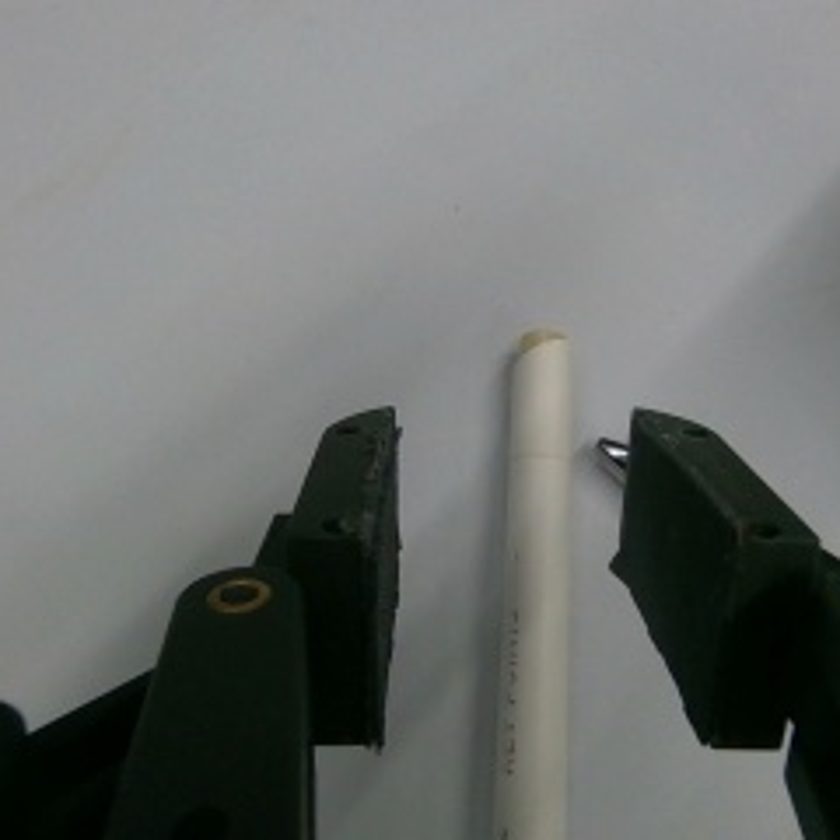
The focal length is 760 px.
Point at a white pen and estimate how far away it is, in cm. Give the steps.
Pixel: (533, 579)
Opposite edges: (501, 584), (567, 585)
Size in the image = sqrt((567 - 501)^2 + (585 - 584)^2) = 66 px
Physical size: about 1.3 cm
Distance = focal length * physical size / size in the image = 760 * 1.3 / 66 = 15.0 cm
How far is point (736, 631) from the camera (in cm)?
7.6
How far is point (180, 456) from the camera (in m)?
0.159
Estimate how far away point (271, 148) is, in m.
0.188
